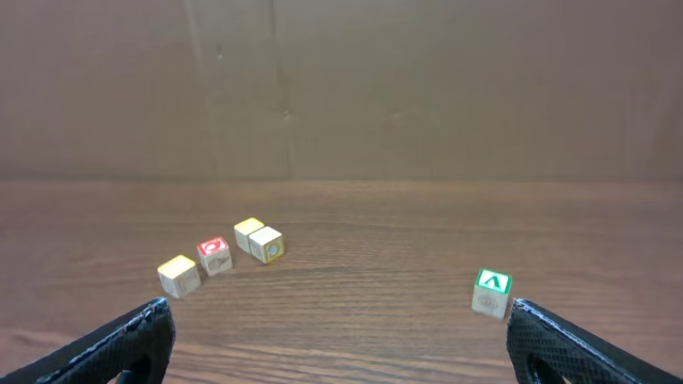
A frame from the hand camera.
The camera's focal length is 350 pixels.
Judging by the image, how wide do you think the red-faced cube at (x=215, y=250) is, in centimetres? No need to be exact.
About 3 centimetres, judging by the image.
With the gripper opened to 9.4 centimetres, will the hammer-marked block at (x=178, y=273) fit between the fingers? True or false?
True.
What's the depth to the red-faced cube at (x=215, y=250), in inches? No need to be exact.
I'd say 16 inches.
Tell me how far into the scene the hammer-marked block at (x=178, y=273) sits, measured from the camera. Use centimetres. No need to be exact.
I'd estimate 37 centimetres.
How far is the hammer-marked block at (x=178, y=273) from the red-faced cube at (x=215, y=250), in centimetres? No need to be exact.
I get 5 centimetres.
